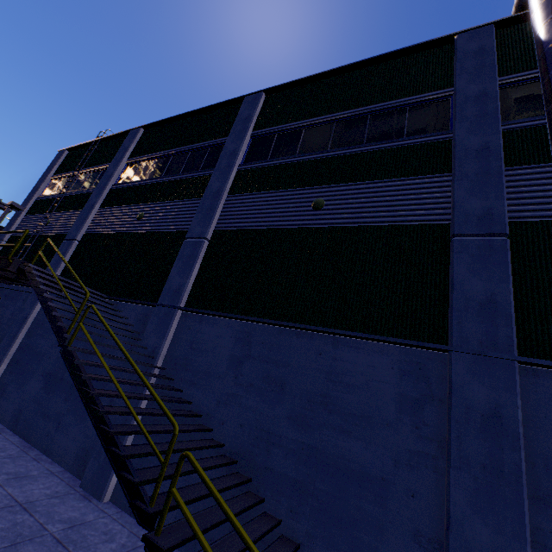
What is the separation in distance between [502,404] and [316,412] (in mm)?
3198

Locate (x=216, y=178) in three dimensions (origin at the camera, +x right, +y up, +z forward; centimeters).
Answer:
(-225, 373, 1052)

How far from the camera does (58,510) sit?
233 inches

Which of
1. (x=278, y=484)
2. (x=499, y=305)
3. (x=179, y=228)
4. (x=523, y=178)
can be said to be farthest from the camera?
(x=179, y=228)

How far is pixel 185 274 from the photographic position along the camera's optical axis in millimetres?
8875

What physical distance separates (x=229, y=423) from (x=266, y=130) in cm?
1027

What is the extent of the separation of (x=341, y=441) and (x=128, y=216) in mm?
12041

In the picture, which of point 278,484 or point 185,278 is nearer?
point 278,484

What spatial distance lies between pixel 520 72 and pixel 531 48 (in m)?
0.93

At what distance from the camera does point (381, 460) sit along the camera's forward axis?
500 cm

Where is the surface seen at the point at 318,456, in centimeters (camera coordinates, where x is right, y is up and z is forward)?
(84, -354, 541)

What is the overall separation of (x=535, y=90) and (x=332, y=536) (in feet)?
36.7

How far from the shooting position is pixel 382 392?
17.9 feet

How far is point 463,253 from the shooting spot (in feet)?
18.9

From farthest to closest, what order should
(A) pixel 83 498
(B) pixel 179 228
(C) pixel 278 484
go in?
1. (B) pixel 179 228
2. (A) pixel 83 498
3. (C) pixel 278 484

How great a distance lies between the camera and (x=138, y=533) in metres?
5.88

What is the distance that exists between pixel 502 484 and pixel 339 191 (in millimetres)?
7021

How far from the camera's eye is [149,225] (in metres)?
11.3

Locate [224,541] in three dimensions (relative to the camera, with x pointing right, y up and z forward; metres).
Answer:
(-0.76, -3.92, 4.08)

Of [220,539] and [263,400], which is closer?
[220,539]

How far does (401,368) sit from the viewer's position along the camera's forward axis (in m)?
5.50

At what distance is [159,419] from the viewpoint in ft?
23.6

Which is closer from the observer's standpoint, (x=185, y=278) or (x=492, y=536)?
(x=492, y=536)
